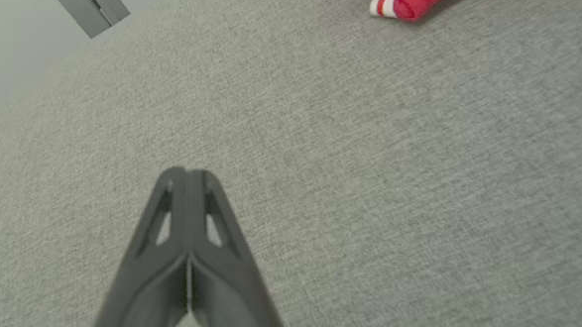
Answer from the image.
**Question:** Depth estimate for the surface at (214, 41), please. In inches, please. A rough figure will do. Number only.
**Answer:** 11

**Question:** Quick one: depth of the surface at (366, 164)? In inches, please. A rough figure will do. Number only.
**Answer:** 8

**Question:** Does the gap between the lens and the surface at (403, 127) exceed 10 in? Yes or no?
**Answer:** no

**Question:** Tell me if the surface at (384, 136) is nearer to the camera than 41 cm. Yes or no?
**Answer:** yes

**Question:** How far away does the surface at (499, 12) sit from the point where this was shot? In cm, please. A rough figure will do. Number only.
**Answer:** 22

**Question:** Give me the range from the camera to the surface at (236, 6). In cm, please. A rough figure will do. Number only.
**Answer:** 31

